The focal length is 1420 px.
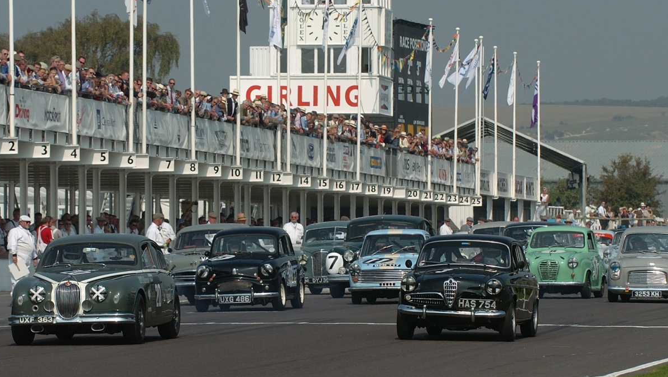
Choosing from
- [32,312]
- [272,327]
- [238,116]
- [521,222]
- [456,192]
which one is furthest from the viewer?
[456,192]

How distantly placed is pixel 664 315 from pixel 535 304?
616cm

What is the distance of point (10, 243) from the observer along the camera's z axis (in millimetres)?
27644

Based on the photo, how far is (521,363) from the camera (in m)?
17.0

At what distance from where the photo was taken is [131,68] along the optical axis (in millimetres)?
38658

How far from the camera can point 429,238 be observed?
70.2 ft

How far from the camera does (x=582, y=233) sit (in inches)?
1314

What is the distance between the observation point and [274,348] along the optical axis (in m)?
18.7

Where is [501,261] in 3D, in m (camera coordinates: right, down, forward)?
(2.41, 1.05, 20.56)

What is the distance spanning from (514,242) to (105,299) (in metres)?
6.12

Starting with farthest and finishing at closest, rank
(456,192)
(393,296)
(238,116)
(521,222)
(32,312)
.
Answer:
(456,192) > (238,116) > (521,222) > (393,296) > (32,312)

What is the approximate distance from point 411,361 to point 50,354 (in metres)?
4.62

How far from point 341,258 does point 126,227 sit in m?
15.3

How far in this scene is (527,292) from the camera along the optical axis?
68.1ft

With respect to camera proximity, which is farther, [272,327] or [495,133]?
[495,133]

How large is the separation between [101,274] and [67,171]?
25760mm

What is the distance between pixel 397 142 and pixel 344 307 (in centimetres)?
3312

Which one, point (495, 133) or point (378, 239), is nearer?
point (378, 239)

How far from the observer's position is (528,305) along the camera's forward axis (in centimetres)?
2078

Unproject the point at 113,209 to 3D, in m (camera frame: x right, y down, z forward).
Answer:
(-10.13, 0.96, 64.89)

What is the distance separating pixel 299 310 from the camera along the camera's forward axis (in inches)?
1112

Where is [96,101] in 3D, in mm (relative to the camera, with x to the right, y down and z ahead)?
(-6282, -2308, 37264)

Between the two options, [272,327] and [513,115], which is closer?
[272,327]
